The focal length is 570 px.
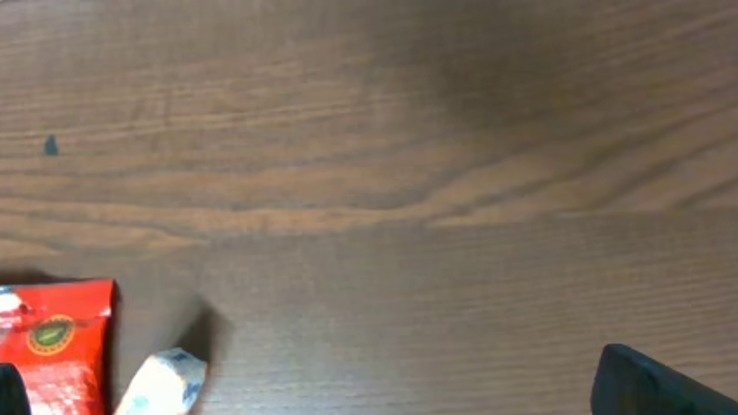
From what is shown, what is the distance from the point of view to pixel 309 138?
1.204ft

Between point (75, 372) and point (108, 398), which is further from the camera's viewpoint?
point (108, 398)

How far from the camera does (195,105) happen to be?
37.3cm

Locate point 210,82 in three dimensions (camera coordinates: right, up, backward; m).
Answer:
(-0.109, 0.086, -0.376)

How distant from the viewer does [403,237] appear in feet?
1.16

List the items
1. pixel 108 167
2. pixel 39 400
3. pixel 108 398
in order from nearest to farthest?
pixel 39 400
pixel 108 398
pixel 108 167

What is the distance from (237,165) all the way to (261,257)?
6.3 cm

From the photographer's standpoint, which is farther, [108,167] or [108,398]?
[108,167]

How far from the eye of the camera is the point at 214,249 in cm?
35.6

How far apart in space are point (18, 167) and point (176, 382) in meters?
0.20

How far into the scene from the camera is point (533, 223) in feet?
1.16

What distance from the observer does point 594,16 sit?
0.38m

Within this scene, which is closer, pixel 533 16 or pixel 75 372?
pixel 75 372

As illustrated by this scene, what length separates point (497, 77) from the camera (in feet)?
1.21

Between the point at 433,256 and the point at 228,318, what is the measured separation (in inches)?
5.24

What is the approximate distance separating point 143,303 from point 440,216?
198 mm

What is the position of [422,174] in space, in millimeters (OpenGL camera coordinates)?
(32, 21, -361)

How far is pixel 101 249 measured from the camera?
358mm

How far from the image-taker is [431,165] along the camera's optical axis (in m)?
0.36

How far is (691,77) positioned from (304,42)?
0.791ft

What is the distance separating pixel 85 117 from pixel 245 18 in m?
0.13

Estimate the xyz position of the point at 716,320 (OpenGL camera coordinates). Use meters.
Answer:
(0.192, -0.063, -0.341)

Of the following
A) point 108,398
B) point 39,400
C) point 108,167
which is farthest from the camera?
point 108,167
